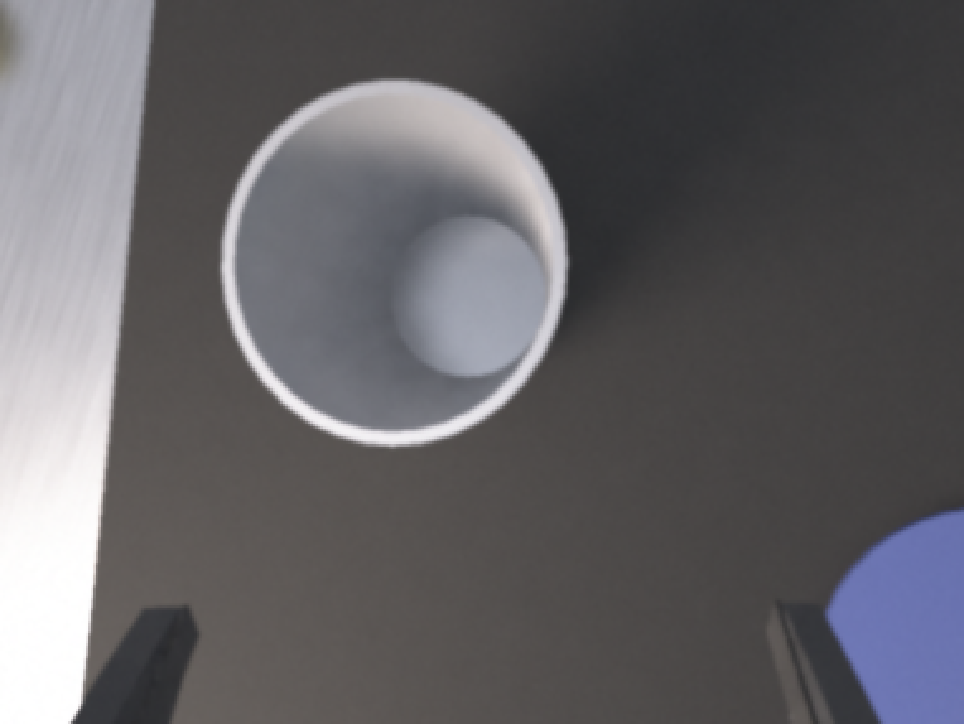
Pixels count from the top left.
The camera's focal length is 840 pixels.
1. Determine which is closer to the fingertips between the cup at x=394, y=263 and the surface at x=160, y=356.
cup at x=394, y=263
